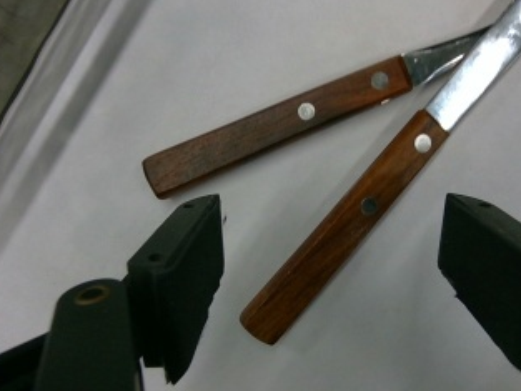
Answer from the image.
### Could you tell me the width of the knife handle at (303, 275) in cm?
1.5

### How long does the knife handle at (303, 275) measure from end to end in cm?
9.7

